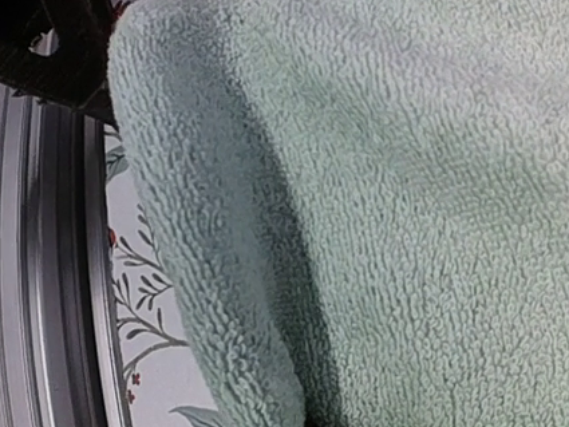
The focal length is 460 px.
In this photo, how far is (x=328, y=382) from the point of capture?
93 millimetres

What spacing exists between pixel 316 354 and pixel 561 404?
52mm

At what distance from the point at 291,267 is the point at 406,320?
28 millimetres

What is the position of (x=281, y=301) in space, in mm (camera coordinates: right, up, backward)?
(-1, -19, -99)

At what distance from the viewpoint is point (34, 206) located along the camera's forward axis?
179 millimetres

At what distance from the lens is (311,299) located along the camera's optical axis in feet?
0.323

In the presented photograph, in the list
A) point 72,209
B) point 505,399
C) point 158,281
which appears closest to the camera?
point 505,399

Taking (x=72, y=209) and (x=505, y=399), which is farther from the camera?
(x=72, y=209)

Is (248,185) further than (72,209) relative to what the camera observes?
No

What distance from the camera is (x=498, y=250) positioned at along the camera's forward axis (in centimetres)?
8.3

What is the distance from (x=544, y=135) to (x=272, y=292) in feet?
0.214

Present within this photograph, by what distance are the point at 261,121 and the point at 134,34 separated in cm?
3.7

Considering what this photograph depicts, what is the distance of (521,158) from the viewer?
0.261 feet

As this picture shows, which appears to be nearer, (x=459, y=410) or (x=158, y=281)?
(x=459, y=410)

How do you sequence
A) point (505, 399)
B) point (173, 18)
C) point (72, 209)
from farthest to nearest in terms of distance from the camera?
point (72, 209) > point (173, 18) > point (505, 399)

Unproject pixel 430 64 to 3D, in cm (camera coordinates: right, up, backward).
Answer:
(3.2, 3.2, -9.2)

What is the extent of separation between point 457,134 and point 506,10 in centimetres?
3.5

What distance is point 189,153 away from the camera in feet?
0.307

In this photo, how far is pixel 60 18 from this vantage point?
0.096m

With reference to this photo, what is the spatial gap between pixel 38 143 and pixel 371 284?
166 mm

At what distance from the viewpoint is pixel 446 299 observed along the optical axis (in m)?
0.086

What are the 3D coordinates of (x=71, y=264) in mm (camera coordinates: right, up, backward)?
(-93, -22, -185)

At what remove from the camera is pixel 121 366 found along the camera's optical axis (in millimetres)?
137
